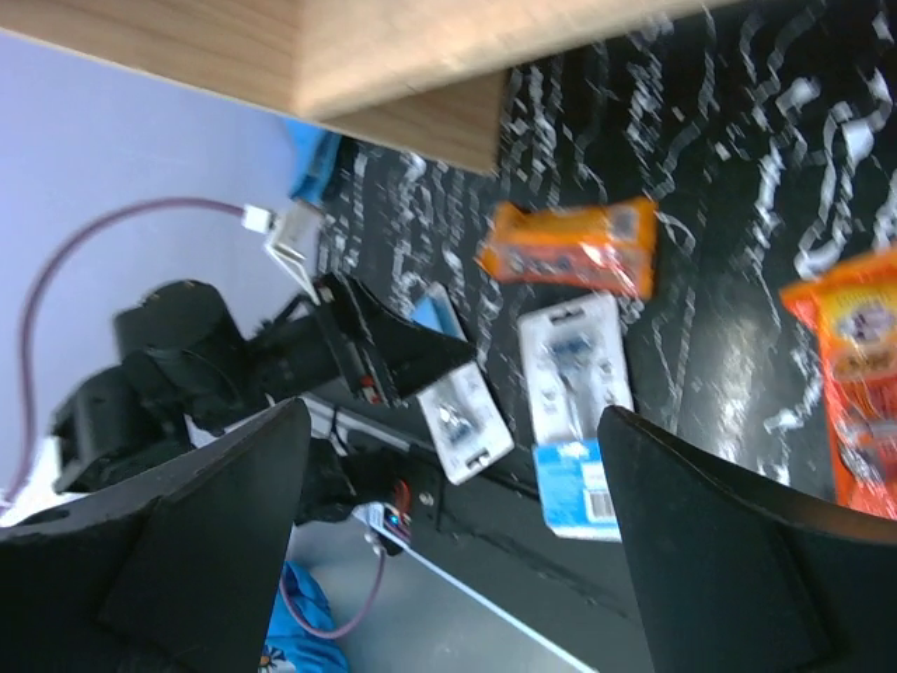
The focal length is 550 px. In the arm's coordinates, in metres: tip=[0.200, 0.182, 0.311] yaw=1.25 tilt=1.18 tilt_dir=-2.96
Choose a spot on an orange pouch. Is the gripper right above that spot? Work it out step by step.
Orange pouch: pixel (599, 248)
Where the gripper would land: (813, 391)
Error right in the picture ≈ -0.134 m
Error up in the picture ≈ 0.111 m
Picture right, in the arm's axes = (cos(yaw), sin(yaw)) = (cos(1.25), sin(1.25)) = (0.315, 0.949)
Picture up, in the arm's axes = (-sin(yaw), cos(yaw)) = (-0.949, 0.315)
Move = error right · picture right + error up · picture up = -0.134 · (0.315, 0.949) + 0.111 · (-0.949, 0.315) = (-0.148, -0.092) m
New position = tip + move = (0.200, 0.182) + (-0.148, -0.092) = (0.052, 0.090) m
Length of the move = √((-0.148)² + (-0.092)²) = 0.174 m
Lined up (within 0.02 m)? 0.174 ≥ 0.02, so no
